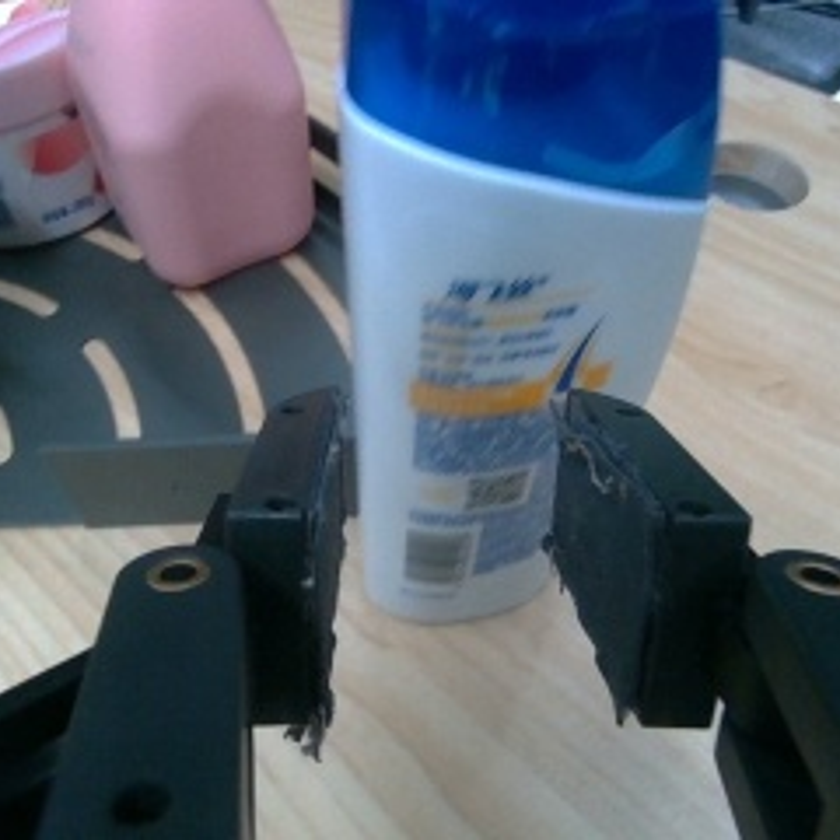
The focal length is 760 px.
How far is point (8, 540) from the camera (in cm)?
22.3
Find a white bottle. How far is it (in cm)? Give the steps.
Location: (512, 330)
Endpoints: (351, 311), (680, 311)
Size in the image = 680 - 351 = 329 px
Actual size: about 5.4 cm
Depth = focal length * actual size / size in the image = 760 * 5.4 / 329 = 12.5 cm
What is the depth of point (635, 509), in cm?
7.9
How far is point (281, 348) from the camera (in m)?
0.27
